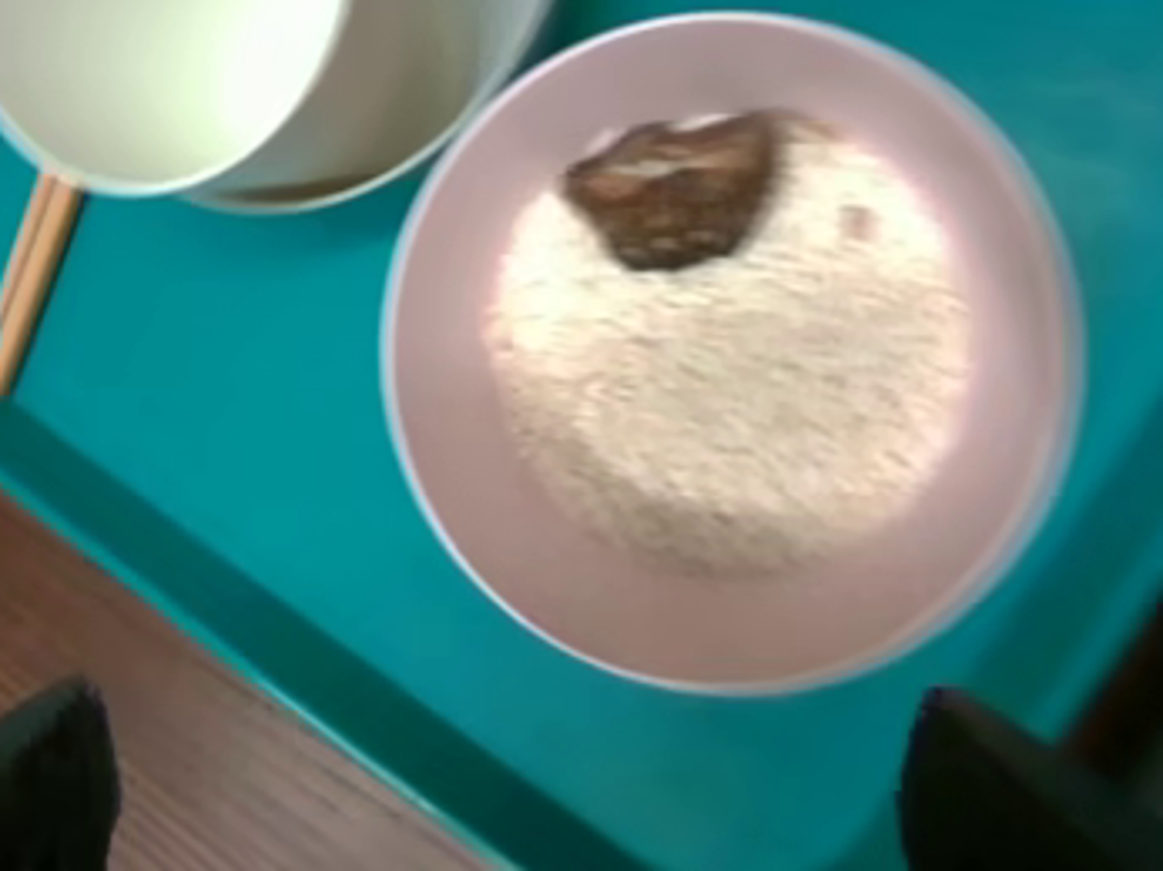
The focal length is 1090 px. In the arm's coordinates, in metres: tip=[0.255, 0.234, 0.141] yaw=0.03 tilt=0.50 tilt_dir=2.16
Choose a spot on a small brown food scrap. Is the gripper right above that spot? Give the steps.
Small brown food scrap: pixel (671, 185)
Spot straight below the gripper: (692, 508)
Offset right in the image ≈ -0.003 m
Offset up in the image ≈ 0.065 m
Image right, in the arm's axes = (cos(yaw), sin(yaw)) = (cos(0.03), sin(0.03)) = (1.000, 0.030)
Image up, in the arm's axes = (-sin(yaw), cos(yaw)) = (-0.030, 1.000)
Move = offset right · image right + offset up · image up = -0.003 · (1.000, 0.030) + 0.065 · (-0.030, 1.000) = (-0.005, 0.065) m
Target = tip + move = (0.255, 0.234) + (-0.005, 0.065) = (0.250, 0.299) m
Length of the move = √((-0.005)² + 0.065²) = 0.065 m
Lined up (within 0.02 m)? 0.065 ≥ 0.02, so no
